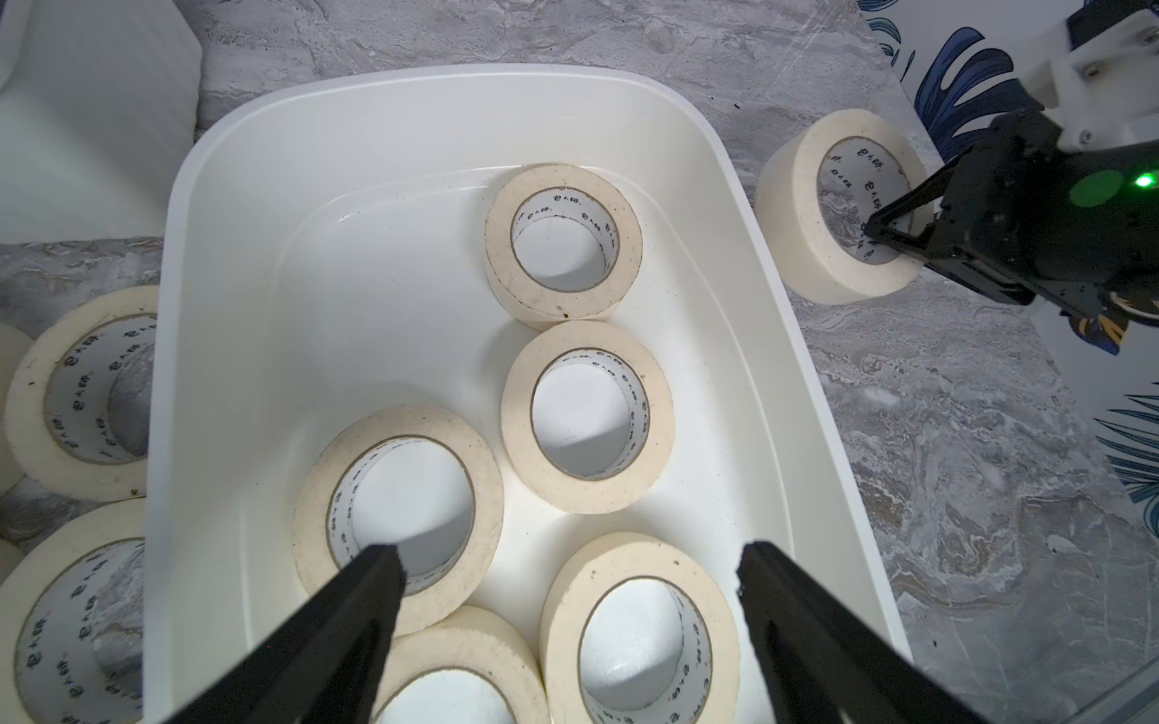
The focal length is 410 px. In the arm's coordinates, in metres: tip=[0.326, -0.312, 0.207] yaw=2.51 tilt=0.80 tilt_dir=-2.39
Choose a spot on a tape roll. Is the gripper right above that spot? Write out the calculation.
Tape roll: at (847, 167)
Going straight down, the gripper lands at: (518, 512)
Error right in the picture: about 0.254 m
Error up in the picture: about 0.244 m
Picture right, in the arm's axes = (cos(yaw), sin(yaw)) = (cos(2.51), sin(2.51)) = (-0.807, 0.590)
Picture up, in the arm's axes = (-sin(yaw), cos(yaw)) = (-0.590, -0.807)
Move = error right * picture right + error up * picture up = 0.254 * (-0.807, 0.590) + 0.244 * (-0.590, -0.807) = (-0.349, -0.047) m
New position = tip + move = (0.326, -0.312) + (-0.349, -0.047) = (-0.023, -0.359) m
Length of the move = sqrt((-0.349)^2 + (-0.047)^2) = 0.352 m
Lined up (within 0.02 m)? 0.352 >= 0.02, so no
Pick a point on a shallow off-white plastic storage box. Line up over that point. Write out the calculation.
Shallow off-white plastic storage box: at (332, 312)
Going straight down, the gripper lands at: (518, 512)
Error right in the picture: about -0.136 m
Error up in the picture: about 0.126 m
Picture right, in the arm's axes = (cos(yaw), sin(yaw)) = (cos(2.51), sin(2.51)) = (-0.807, 0.590)
Picture up, in the arm's axes = (-sin(yaw), cos(yaw)) = (-0.590, -0.807)
Move = error right * picture right + error up * picture up = -0.136 * (-0.807, 0.590) + 0.126 * (-0.590, -0.807) = (0.035, -0.182) m
New position = tip + move = (0.326, -0.312) + (0.035, -0.182) = (0.361, -0.494) m
Length of the move = sqrt(0.035^2 + (-0.182)^2) = 0.185 m
Lined up before moving (within 0.02 m)? 0.185 >= 0.02, so no
